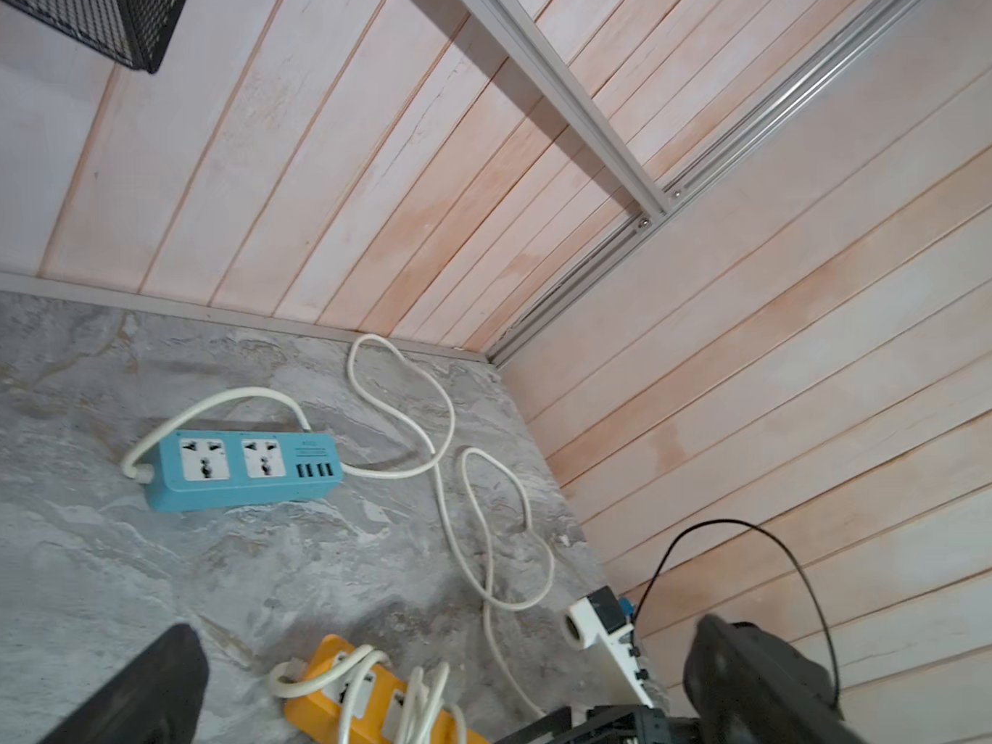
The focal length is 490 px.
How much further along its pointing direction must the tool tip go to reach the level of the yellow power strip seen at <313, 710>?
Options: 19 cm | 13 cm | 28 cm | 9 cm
13 cm
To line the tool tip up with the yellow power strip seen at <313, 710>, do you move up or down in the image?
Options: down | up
down
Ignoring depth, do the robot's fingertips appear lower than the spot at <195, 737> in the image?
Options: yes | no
no
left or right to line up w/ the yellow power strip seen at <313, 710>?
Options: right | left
left
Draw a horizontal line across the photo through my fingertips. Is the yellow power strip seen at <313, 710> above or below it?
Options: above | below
below
